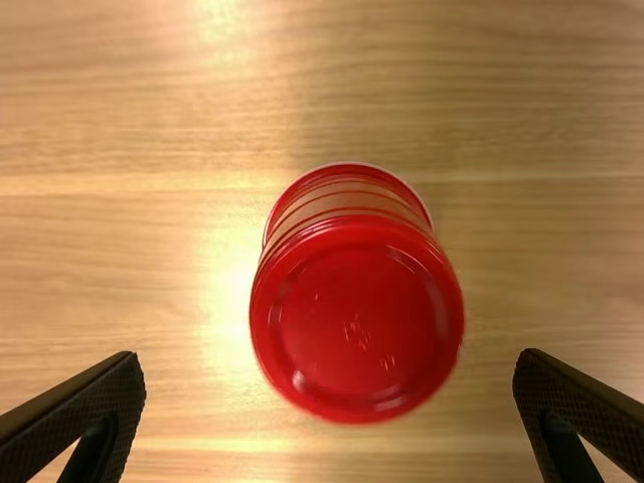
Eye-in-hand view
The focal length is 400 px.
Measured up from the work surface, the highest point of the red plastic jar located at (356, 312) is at 11.2 centimetres.
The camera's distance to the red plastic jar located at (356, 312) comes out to 11.0 centimetres.
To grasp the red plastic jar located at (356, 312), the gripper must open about 5.8 centimetres.
